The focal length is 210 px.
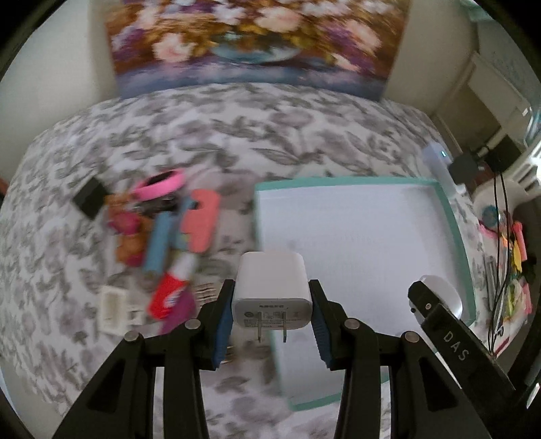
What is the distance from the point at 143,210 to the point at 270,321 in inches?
7.23

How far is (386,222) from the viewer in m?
0.238

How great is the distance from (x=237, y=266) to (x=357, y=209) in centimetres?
15.9

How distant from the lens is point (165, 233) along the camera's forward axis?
0.183 meters

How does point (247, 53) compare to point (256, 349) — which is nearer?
point (256, 349)

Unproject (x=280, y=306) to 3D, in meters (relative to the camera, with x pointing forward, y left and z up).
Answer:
(0.097, -0.005, -0.036)

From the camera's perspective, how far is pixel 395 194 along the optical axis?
0.832ft

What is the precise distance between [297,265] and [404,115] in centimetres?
47.6

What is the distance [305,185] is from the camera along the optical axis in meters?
0.223

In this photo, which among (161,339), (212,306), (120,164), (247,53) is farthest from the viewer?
(247,53)

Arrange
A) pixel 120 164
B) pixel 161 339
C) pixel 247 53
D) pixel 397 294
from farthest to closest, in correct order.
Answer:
pixel 247 53
pixel 120 164
pixel 397 294
pixel 161 339

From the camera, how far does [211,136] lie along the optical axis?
269 millimetres

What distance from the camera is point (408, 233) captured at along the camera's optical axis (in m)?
0.235

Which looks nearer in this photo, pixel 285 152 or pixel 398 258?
pixel 398 258

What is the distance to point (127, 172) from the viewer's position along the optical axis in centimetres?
24.2

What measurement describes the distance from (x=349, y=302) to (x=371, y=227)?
95mm

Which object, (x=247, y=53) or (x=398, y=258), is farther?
(x=247, y=53)

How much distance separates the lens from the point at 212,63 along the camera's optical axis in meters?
0.290

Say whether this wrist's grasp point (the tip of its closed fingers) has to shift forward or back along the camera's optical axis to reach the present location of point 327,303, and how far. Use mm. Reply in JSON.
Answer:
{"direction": "back", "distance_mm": 39}

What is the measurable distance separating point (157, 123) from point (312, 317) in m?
0.361

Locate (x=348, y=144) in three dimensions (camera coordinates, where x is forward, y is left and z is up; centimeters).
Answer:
(28.4, -12.1, 13.5)

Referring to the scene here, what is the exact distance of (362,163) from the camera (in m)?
0.273

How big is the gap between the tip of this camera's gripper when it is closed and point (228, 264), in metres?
0.090

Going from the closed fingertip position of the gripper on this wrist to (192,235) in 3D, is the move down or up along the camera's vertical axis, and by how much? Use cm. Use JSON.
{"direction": "up", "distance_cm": 3.2}

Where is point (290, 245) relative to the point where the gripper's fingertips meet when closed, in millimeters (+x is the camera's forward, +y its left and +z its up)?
(88, -22, 20)

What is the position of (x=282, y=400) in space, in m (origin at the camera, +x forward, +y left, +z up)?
(0.161, -0.013, -0.173)

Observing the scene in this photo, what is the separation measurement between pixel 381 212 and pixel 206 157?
241 mm
